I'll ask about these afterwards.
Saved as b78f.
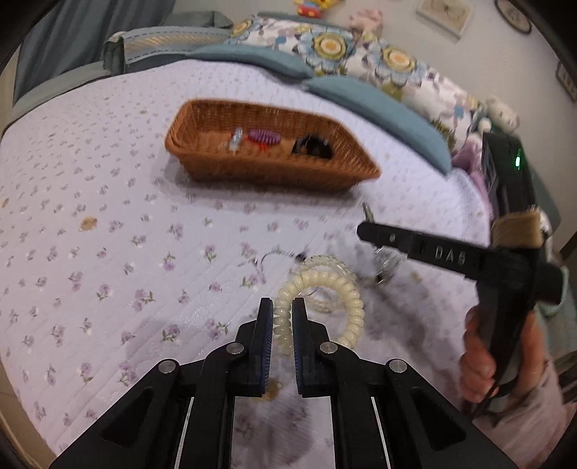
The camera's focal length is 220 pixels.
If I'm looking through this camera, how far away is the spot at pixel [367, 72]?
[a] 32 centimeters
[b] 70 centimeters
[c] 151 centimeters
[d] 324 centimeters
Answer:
[b]
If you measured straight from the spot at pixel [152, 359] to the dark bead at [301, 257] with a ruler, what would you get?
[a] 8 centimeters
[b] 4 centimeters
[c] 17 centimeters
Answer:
[c]
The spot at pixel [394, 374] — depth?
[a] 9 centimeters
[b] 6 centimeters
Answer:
[b]
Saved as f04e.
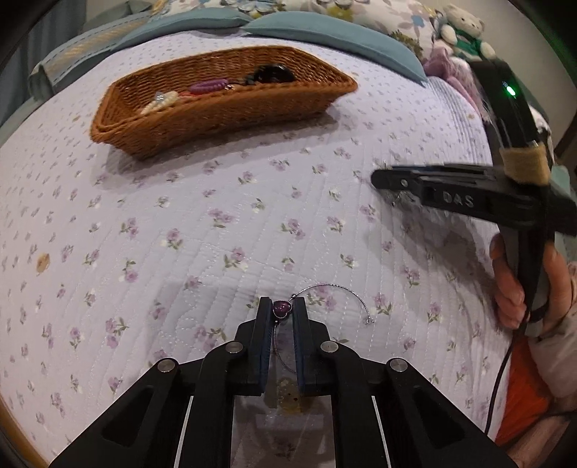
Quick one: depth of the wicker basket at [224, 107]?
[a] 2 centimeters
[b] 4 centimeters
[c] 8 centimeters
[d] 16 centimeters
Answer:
[d]
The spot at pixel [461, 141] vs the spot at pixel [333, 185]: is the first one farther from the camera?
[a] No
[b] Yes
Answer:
[b]
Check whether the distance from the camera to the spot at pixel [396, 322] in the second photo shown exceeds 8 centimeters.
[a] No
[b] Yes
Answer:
[b]
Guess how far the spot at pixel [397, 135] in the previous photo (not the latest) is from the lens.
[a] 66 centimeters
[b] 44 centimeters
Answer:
[a]
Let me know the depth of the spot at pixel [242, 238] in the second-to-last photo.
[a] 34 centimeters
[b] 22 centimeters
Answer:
[b]
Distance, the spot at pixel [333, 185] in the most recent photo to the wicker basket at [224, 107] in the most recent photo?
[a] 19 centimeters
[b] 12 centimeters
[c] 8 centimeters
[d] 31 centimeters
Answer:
[b]
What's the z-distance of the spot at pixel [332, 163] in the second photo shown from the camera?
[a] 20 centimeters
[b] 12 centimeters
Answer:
[a]
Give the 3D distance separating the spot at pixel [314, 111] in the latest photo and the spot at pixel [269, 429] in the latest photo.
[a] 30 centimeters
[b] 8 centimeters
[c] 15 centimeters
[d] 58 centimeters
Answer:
[a]
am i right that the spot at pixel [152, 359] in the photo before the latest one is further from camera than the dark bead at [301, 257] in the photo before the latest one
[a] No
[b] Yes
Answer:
[a]
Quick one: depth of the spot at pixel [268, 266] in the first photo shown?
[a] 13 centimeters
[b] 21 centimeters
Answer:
[b]
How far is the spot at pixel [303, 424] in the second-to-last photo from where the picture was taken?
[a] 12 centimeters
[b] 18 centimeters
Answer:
[a]
